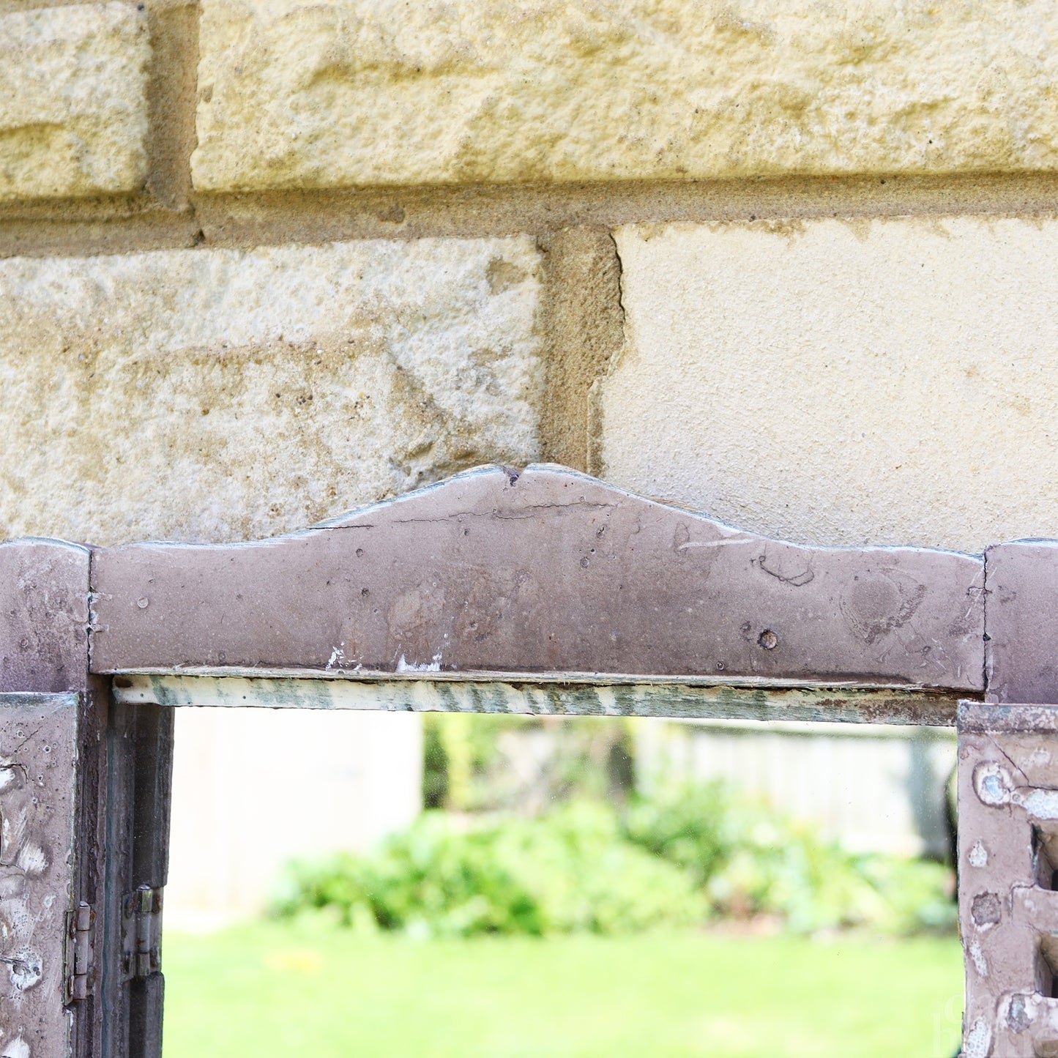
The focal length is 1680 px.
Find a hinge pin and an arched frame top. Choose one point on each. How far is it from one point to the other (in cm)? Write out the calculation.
Hinge pin: at (80, 953), depth ≈ 49.8 cm
Arched frame top: at (541, 611), depth ≈ 48.6 cm
Gap across the image ≈ 17.0 cm
Depth gap = 49.8 - 48.6 = 1.2 cm
Straight-line distance = sqrt(gap across the image^2 + depth gap^2) = sqrt(17.0^2 + 1.2^2) = 17.0 cm
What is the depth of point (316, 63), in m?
0.52
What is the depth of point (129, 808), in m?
0.52
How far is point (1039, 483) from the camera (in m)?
0.49
